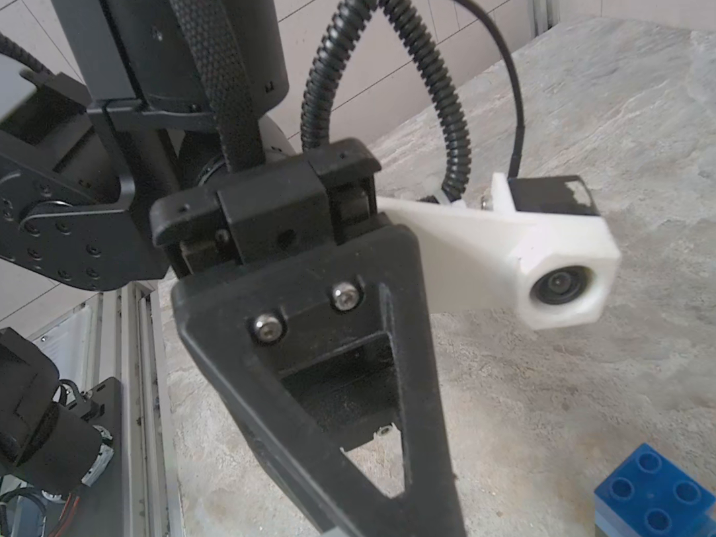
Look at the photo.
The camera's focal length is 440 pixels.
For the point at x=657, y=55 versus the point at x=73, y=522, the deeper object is the point at x=657, y=55.
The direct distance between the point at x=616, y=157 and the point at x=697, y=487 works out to 14.1 inches.
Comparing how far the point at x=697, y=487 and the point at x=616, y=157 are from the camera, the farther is the point at x=616, y=157.
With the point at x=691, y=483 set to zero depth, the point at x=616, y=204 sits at 9.2 inches.
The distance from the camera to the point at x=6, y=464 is 14.1 inches.
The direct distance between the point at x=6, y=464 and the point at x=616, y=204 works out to 22.1 inches.
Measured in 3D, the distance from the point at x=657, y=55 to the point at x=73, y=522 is 30.2 inches.
